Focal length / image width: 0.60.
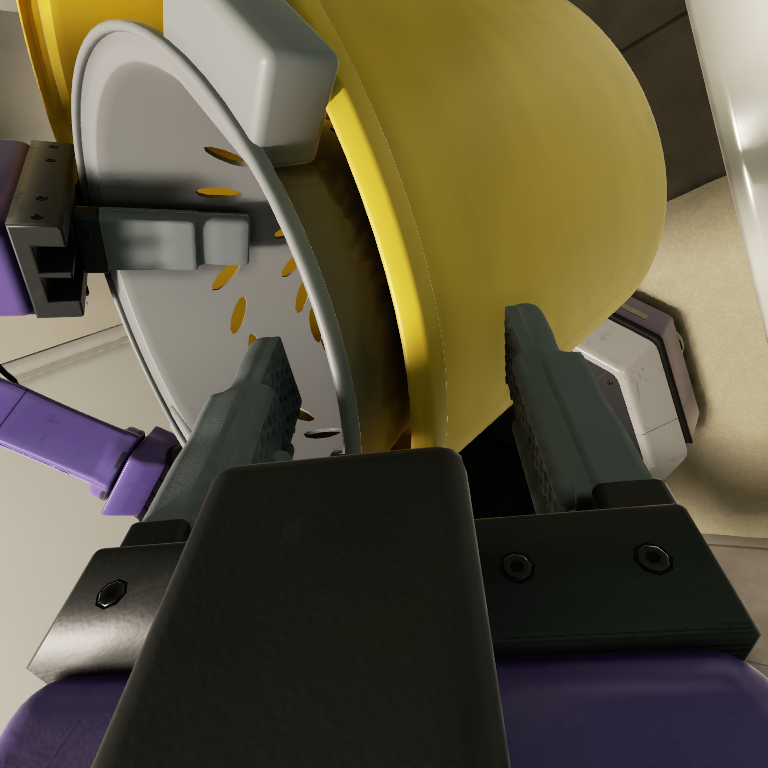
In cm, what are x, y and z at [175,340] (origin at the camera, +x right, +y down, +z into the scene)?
(-13.0, -2.7, 29.5)

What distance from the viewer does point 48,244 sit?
206 mm

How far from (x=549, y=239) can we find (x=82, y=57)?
192 millimetres

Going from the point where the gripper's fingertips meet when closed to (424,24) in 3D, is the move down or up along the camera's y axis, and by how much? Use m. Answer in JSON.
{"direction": "up", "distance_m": 0.120}

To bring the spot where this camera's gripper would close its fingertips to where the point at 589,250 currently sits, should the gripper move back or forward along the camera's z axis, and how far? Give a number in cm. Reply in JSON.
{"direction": "forward", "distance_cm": 7.2}

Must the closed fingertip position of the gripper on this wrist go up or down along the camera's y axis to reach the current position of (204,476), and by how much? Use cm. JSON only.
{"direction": "down", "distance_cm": 2.9}

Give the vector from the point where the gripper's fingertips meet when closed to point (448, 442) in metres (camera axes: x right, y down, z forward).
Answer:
(0.022, 0.032, 0.028)

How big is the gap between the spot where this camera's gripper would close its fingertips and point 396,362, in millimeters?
9

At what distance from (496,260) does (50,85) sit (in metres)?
0.334

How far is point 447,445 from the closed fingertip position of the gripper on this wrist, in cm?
4.9

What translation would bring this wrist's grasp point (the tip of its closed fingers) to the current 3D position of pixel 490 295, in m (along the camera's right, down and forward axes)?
(0.035, -0.023, 0.015)

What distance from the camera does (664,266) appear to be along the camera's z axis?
86.5 cm

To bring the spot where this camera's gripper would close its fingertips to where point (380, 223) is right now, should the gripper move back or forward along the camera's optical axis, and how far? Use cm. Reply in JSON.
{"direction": "back", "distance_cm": 3.1}

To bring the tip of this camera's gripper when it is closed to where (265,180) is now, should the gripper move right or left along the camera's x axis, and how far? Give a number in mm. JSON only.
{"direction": "left", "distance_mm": 33}

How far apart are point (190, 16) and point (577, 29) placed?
0.242m

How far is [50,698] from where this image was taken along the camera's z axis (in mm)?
61

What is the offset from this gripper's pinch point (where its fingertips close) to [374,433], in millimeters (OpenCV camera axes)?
(-7, 26, 7)

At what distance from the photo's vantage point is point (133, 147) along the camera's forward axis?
223 millimetres

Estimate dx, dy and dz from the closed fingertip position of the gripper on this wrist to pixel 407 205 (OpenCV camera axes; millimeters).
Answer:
(3, -40, -27)

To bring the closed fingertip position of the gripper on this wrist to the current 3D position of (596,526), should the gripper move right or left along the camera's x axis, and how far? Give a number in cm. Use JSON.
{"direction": "right", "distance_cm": 2.7}
